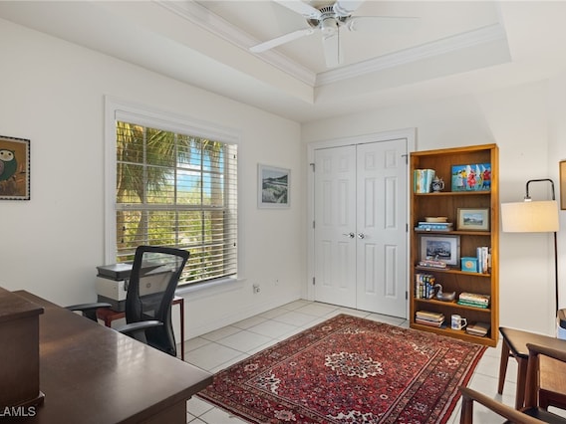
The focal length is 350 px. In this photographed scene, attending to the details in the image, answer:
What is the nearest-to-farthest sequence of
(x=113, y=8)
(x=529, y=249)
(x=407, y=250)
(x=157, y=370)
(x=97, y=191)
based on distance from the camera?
1. (x=157, y=370)
2. (x=113, y=8)
3. (x=97, y=191)
4. (x=529, y=249)
5. (x=407, y=250)

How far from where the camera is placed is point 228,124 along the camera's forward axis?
3.86 meters

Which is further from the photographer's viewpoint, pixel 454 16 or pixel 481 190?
pixel 481 190

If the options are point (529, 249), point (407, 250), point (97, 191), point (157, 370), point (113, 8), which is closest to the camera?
point (157, 370)

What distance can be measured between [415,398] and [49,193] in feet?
9.53

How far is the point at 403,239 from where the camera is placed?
411 centimetres

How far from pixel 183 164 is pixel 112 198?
0.82m

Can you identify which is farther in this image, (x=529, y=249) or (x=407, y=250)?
(x=407, y=250)

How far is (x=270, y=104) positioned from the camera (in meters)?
4.05

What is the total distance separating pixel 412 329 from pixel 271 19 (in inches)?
129

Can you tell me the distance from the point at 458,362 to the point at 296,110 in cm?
318

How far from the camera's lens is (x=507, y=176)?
135 inches

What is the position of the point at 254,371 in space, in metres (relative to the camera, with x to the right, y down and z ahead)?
(-0.22, 1.25, 2.71)

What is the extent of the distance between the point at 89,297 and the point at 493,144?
12.3ft

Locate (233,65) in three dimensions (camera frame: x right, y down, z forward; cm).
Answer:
(-43, -127, 301)

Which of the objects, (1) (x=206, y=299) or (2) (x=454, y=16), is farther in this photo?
(1) (x=206, y=299)

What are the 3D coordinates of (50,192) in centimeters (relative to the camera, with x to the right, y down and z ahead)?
(-165, -14, 248)

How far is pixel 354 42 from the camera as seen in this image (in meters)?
3.18

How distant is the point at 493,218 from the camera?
3.26 metres

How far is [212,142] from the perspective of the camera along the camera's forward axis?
149 inches

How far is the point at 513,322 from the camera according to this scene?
3434 millimetres

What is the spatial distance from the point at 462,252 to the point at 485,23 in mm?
2177

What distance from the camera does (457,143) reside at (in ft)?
12.3
